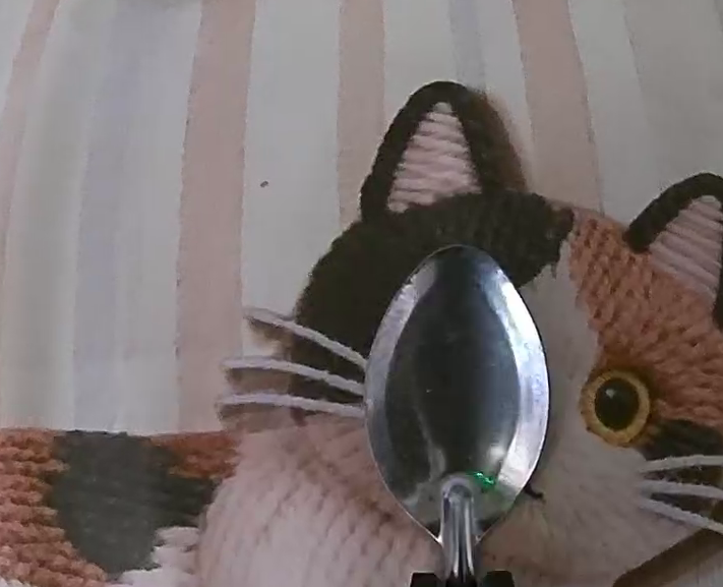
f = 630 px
**Question:** Find the distance between the spot at (x=407, y=30) and the camera. Round it.
**Answer:** About 15 cm

**Question:** The spot at (x=411, y=409) is how far from the camera? Round it.
**Answer:** About 12 cm

**Question:** What is the depth value of the shiny steel spoon? Round it.
**Answer:** About 12 cm

